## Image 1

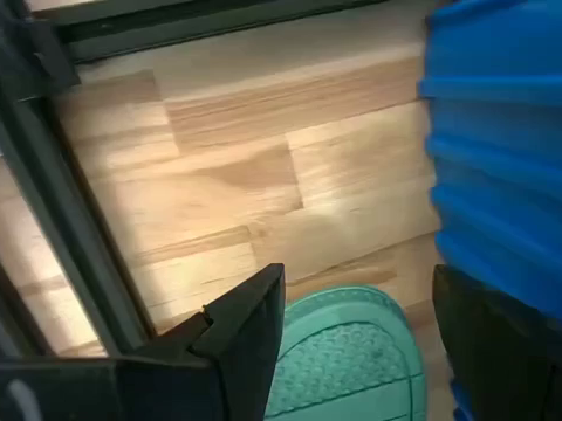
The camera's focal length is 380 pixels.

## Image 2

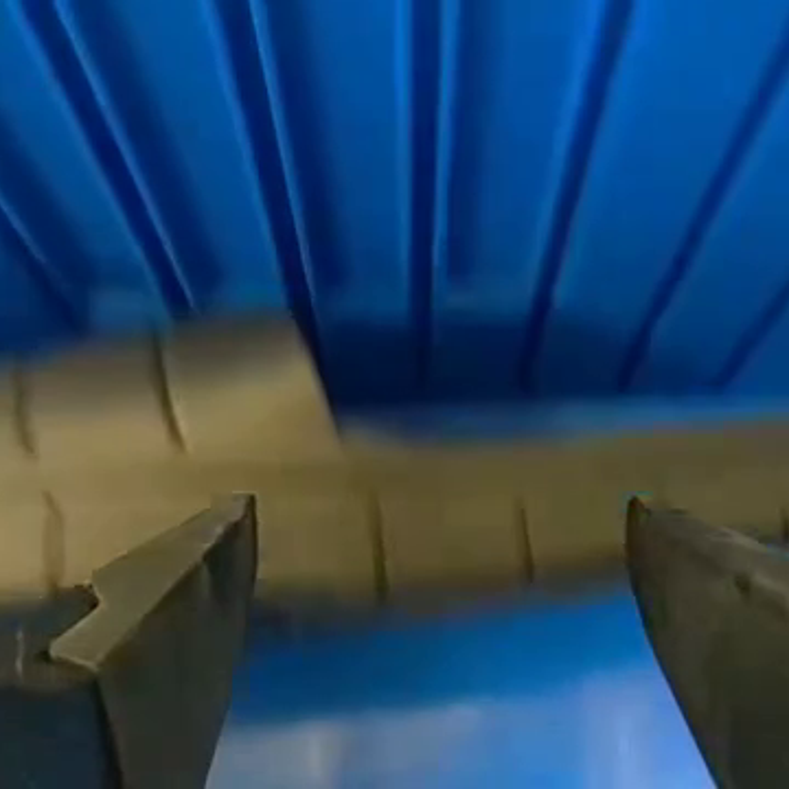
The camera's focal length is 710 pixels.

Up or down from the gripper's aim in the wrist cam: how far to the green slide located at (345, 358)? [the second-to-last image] down by 6.1cm
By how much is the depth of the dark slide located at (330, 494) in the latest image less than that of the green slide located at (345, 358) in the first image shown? 4.5cm
